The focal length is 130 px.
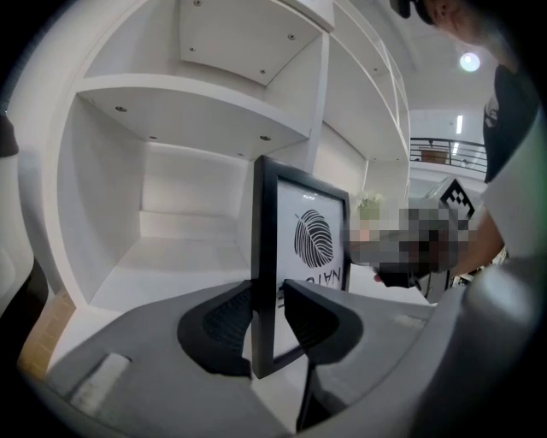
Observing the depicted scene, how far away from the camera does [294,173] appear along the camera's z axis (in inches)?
4.76

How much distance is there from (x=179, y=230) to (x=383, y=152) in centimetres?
88.5

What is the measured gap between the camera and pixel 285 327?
0.358 feet

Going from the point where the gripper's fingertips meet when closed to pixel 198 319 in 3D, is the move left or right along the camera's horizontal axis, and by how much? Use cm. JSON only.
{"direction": "left", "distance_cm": 4.2}

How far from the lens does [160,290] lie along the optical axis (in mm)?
136

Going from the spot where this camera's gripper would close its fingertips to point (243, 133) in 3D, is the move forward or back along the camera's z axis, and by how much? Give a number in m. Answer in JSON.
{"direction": "forward", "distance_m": 0.042}

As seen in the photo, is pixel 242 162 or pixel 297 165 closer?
pixel 297 165

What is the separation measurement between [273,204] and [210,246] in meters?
0.265

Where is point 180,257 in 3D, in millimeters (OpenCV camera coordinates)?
(-185, 82, 228)

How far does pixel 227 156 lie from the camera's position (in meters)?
0.309

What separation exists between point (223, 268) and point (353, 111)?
0.579m

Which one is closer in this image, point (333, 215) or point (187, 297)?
point (187, 297)

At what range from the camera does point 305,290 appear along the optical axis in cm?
8.5

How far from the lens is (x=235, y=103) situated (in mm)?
89

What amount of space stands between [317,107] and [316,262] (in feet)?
0.605

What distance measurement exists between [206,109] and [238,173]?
243 millimetres

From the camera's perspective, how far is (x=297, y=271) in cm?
11.9

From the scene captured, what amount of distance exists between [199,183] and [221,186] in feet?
0.189

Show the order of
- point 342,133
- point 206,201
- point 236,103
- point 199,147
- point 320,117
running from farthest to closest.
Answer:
point 342,133 → point 206,201 → point 199,147 → point 320,117 → point 236,103

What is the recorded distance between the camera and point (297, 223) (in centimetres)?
12.2

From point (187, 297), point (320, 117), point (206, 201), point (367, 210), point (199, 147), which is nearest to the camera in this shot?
point (187, 297)

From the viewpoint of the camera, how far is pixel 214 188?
318 millimetres

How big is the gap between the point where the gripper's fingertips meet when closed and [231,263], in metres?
0.187

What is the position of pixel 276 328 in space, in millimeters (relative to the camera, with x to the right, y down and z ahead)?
(6, 113, 106)

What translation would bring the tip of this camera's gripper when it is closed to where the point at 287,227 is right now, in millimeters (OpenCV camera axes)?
(7, -43, 8)

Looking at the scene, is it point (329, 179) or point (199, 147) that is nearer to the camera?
point (199, 147)

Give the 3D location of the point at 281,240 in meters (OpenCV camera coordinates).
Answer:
(0.010, 0.021, 0.114)
